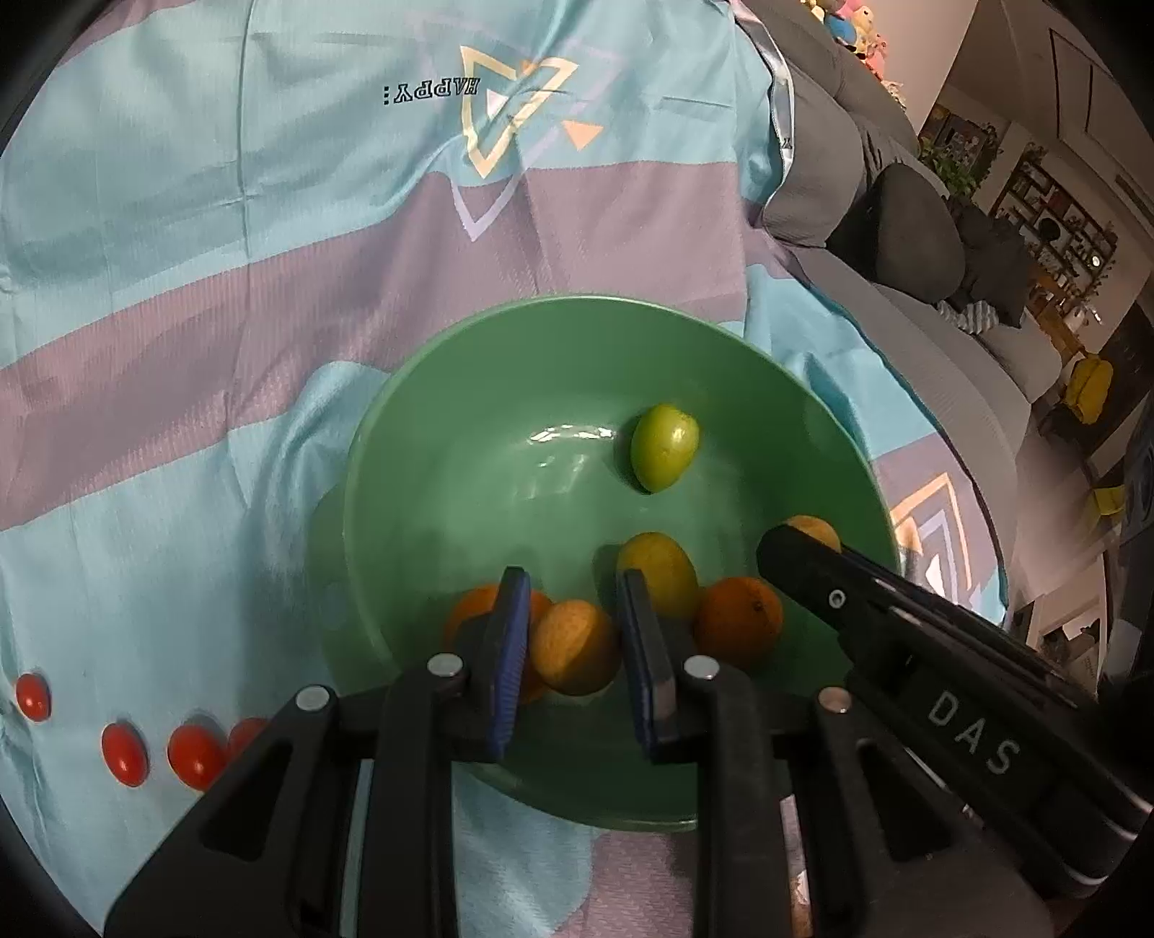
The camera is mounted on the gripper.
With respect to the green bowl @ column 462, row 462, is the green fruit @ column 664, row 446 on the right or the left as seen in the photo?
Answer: Right.
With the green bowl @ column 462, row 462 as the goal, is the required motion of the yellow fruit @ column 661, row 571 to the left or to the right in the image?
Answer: Left.
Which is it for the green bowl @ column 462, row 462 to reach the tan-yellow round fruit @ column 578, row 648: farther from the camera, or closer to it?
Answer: Closer.
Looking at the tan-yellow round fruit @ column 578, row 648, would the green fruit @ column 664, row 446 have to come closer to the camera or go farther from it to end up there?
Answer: Closer.
